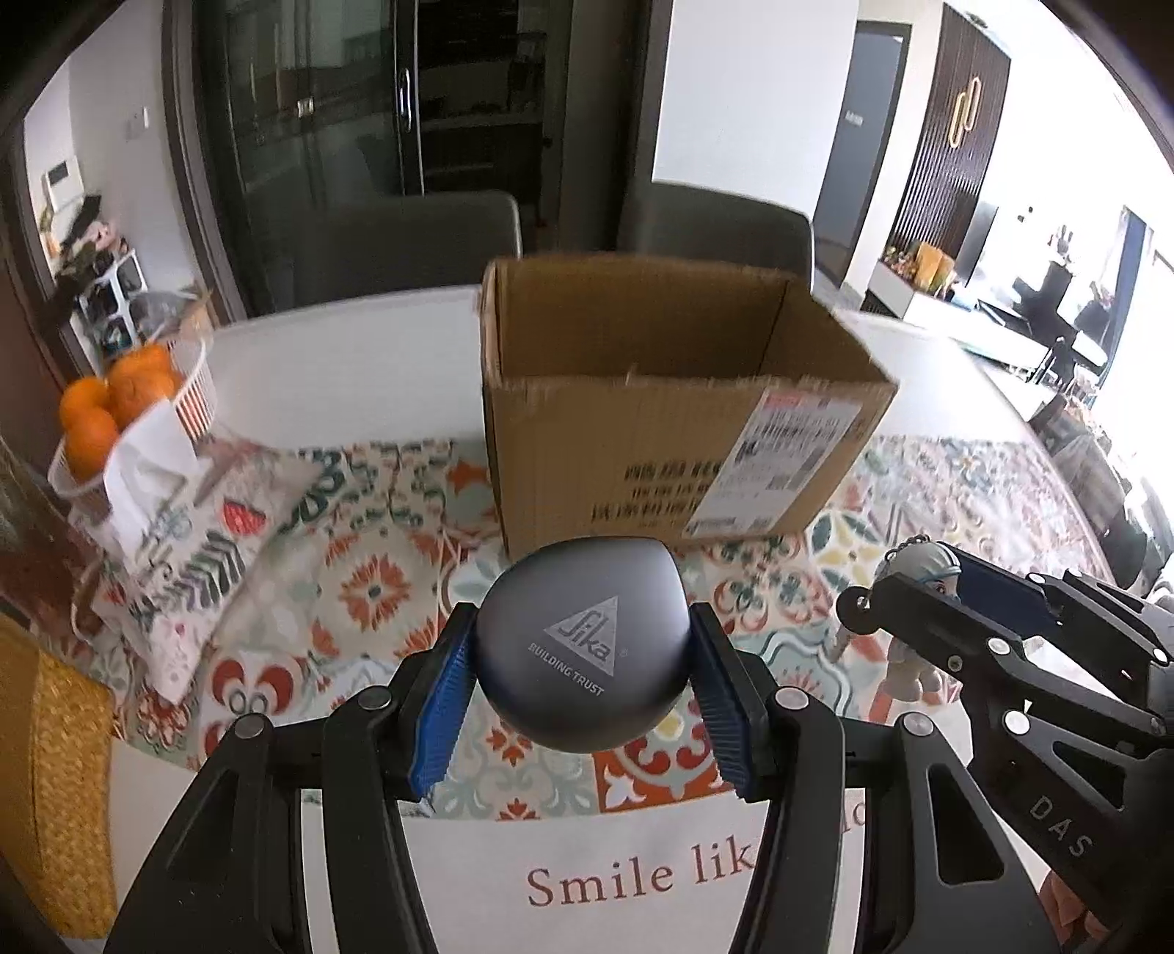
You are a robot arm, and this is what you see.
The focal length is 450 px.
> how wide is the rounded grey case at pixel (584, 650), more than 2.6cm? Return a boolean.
True
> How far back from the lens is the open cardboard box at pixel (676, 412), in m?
0.21m
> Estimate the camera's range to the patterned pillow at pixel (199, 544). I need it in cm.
23cm
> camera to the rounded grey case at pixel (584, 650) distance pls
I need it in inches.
4in
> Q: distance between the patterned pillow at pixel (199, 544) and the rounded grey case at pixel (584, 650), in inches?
12in
